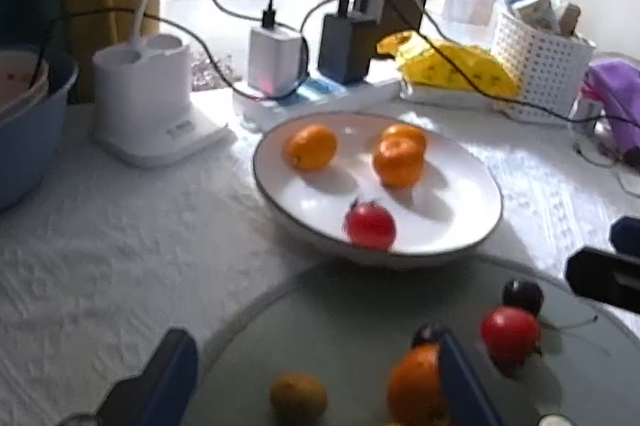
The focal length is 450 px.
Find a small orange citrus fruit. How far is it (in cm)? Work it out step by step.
Pixel: (400, 128)
Edge pixels: (384, 130), (427, 142)
Span in the image = √((427 - 384)² + (142 - 130)²) = 45 px
Real span ≈ 3.6 cm
Depth = focal length · real span / span in the image = 450 · 3.6 / 45 = 36.0 cm
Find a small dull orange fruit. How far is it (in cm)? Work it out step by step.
Pixel: (311, 148)
Edge pixels: (290, 165), (332, 131)
Span in the image = √((332 - 290)² + (165 - 131)²) = 54 px
Real span ≈ 4.0 cm
Depth = focal length · real span / span in the image = 450 · 4.0 / 54 = 33.3 cm
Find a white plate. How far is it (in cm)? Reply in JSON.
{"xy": [449, 211], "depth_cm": 31.6}
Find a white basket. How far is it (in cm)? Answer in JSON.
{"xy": [551, 63], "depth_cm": 42.9}
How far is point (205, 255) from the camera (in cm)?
26.4
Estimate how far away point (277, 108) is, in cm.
36.8
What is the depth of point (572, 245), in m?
0.317
